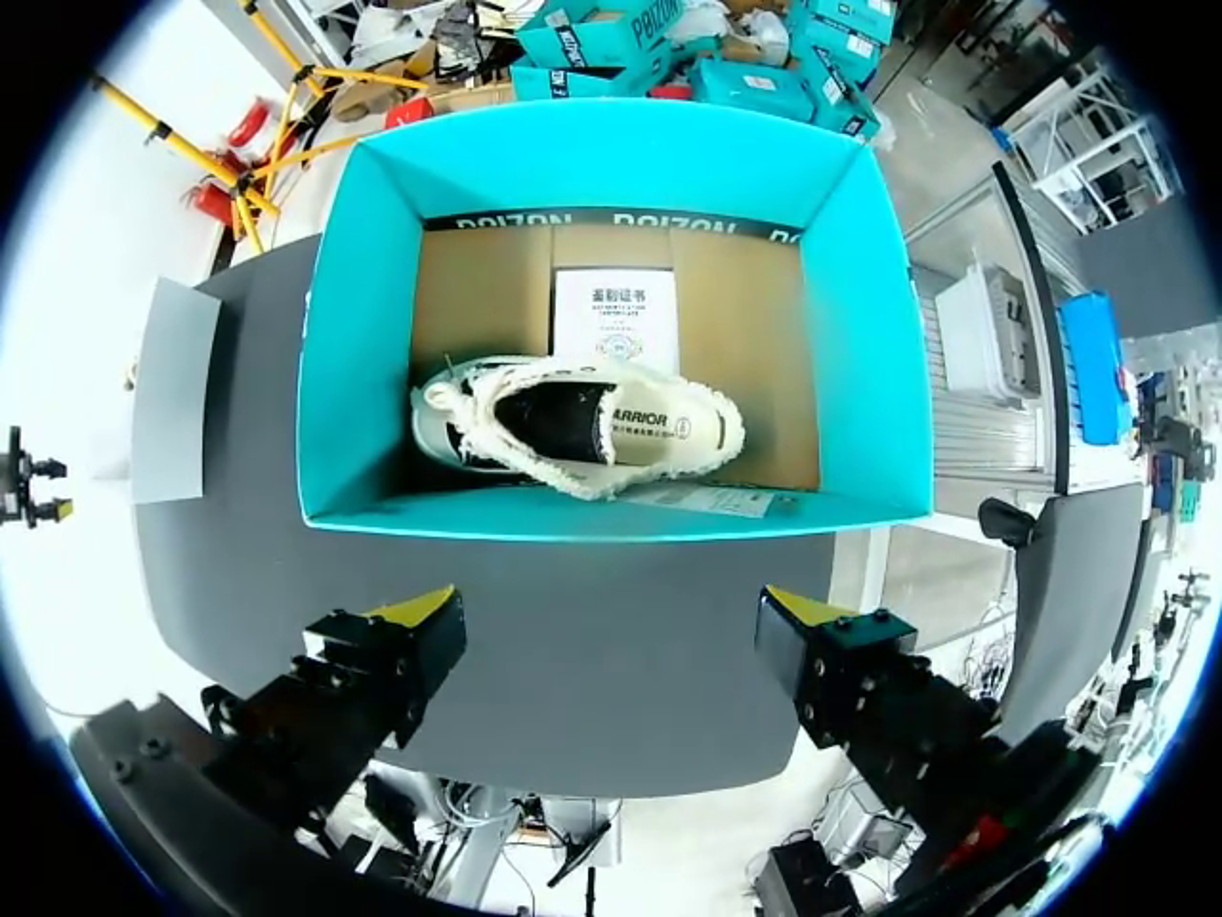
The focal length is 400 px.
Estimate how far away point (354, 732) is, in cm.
4.9
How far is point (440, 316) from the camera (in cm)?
34.0
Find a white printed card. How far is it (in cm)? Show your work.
Pixel: (615, 318)
Opposite edges: (554, 320), (676, 320)
Span in pixels = 676 - 554 = 122 px
Physical span: about 11.0 cm
Depth = focal length * physical span / span in pixels = 400 * 11.0 / 122 = 36.1 cm
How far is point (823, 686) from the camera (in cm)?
7.0
